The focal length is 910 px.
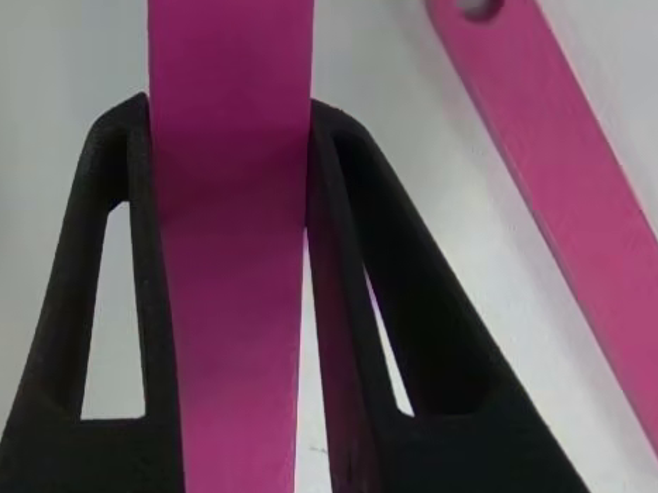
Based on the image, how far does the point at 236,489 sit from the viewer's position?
0.14 metres

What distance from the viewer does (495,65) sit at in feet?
0.58

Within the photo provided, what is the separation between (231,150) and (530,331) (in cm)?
10.0

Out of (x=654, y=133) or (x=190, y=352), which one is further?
(x=654, y=133)

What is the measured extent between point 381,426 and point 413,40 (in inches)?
4.36

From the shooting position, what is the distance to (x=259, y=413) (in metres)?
0.14

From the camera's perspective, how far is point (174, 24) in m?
0.11

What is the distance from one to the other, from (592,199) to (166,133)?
3.91 inches

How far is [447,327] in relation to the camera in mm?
98

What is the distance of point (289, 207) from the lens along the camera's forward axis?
0.415 ft

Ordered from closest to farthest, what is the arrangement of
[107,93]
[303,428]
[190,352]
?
1. [190,352]
2. [107,93]
3. [303,428]

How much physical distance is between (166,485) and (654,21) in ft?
0.48

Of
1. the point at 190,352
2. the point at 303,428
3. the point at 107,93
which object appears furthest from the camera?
the point at 303,428

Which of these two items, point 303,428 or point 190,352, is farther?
point 303,428

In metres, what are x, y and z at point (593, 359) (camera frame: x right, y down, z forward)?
(0.053, 0.023, 0.204)

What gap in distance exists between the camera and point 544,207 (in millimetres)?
187

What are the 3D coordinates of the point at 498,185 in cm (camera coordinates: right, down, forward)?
(3.3, -1.3, 19.0)

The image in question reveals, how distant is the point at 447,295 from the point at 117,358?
109 mm

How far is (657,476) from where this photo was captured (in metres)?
0.21

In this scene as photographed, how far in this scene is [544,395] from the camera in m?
0.20

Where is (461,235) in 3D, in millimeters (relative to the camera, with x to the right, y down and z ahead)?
(26, -3, 192)
